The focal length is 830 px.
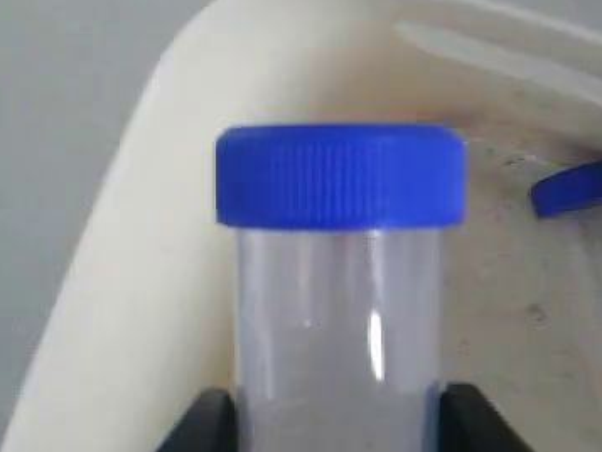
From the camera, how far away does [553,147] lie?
310 mm

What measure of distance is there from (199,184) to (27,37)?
253mm

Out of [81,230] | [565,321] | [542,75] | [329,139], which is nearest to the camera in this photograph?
[329,139]

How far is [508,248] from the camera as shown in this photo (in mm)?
324

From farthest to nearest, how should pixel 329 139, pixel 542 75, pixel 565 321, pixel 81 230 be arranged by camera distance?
pixel 81 230 > pixel 565 321 > pixel 542 75 > pixel 329 139

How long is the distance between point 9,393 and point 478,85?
1.003ft

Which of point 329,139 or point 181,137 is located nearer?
point 329,139

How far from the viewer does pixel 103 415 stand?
27.1 centimetres

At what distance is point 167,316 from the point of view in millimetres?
277

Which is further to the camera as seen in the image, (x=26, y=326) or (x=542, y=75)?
(x=26, y=326)

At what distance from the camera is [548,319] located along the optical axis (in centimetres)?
31.4

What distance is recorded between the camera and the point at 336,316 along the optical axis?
4.06 inches

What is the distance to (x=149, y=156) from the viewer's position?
0.811ft

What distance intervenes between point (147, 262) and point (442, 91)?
117 millimetres

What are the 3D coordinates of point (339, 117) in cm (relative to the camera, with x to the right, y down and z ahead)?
(1.4, -4.0, 30.7)

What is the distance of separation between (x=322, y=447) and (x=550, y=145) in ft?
0.77

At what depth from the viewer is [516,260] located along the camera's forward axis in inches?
12.66

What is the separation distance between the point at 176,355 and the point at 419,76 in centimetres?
12.6

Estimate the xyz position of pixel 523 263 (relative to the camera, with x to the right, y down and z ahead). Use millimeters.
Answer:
(87, 15, 320)

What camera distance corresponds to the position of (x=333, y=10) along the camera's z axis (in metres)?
0.23

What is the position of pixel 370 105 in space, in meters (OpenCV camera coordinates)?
(0.026, -0.046, 0.313)

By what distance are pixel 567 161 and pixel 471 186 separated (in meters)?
0.04

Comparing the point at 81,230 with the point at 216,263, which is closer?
the point at 216,263
